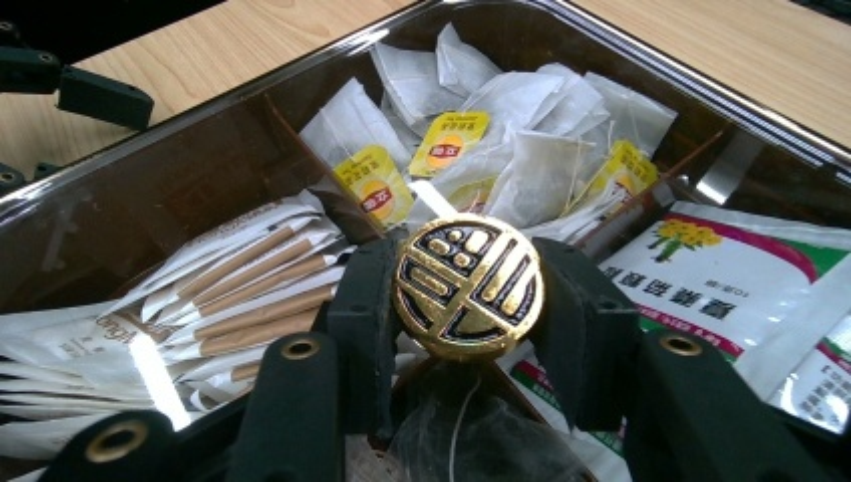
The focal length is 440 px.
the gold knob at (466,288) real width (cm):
2.8
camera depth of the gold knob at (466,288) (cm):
8.0
